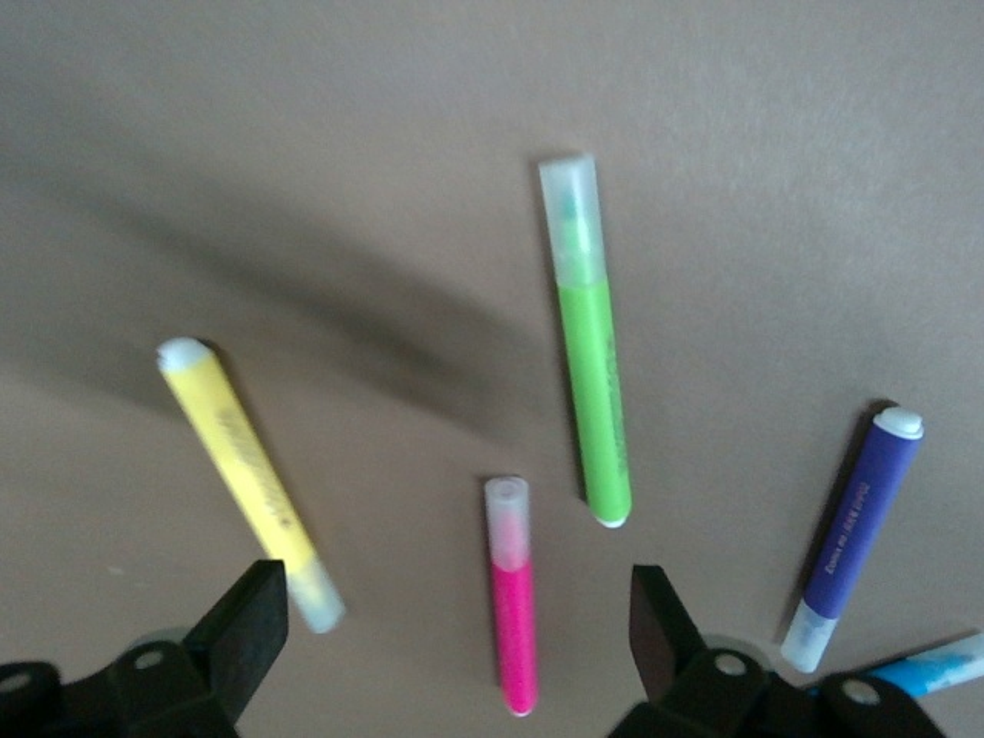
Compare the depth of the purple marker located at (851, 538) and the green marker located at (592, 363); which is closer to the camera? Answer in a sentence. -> For the purple marker located at (851, 538) versus the green marker located at (592, 363), closer to the camera is the green marker.
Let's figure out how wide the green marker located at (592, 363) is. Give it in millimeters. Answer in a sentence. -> The green marker located at (592, 363) measures 15 mm across.
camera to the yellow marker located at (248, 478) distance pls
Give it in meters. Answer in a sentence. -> The distance from the camera to the yellow marker located at (248, 478) is 0.207 m.
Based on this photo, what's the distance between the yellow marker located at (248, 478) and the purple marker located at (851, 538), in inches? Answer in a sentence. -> The real-world distance between the yellow marker located at (248, 478) and the purple marker located at (851, 538) is approximately 8.8 in.
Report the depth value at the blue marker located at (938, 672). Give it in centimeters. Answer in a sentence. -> The estimated depth of the blue marker located at (938, 672) from the camera is 27.1 cm.
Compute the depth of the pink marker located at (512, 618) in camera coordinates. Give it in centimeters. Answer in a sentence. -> From the viewpoint of this photo, the pink marker located at (512, 618) is 24.5 cm away.
